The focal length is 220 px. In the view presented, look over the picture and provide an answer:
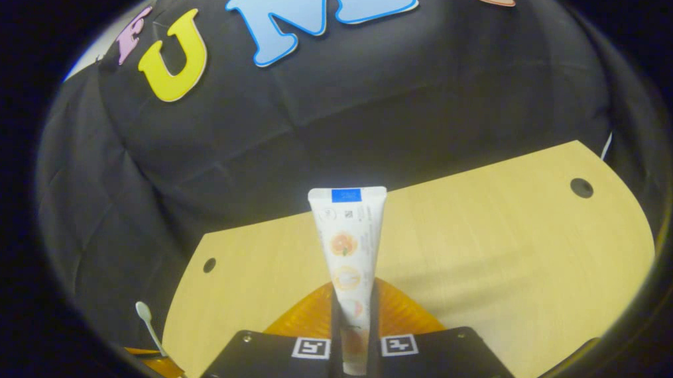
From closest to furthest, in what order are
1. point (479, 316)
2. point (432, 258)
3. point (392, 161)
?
point (479, 316) < point (432, 258) < point (392, 161)

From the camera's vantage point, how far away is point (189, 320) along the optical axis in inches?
11.53

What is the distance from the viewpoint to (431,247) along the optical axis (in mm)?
267

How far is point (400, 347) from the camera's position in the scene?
5.8 centimetres

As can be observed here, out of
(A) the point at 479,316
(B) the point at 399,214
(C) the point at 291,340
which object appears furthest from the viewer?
(B) the point at 399,214

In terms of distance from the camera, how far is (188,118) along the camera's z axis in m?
0.492

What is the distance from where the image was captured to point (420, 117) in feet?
1.260

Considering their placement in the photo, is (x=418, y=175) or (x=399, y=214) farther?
(x=418, y=175)

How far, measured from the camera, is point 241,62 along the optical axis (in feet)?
1.257

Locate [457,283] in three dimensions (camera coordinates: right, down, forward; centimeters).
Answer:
(14.5, 12.4, 20.8)

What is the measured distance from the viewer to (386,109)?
0.390m

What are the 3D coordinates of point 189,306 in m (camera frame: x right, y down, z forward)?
(-0.329, 0.279, 0.326)

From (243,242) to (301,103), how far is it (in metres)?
0.362

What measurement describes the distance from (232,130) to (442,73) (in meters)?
0.491

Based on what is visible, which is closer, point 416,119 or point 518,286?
point 518,286

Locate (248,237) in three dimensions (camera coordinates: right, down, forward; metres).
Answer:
(-0.201, 0.120, 0.456)

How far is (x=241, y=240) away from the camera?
0.455 meters

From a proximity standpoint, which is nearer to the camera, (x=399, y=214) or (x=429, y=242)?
(x=429, y=242)

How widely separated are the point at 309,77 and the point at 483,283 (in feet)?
1.571

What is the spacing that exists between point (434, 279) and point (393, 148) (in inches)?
11.95

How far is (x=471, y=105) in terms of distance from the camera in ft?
1.126

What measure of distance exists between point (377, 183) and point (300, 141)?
0.202m

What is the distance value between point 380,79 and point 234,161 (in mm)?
426
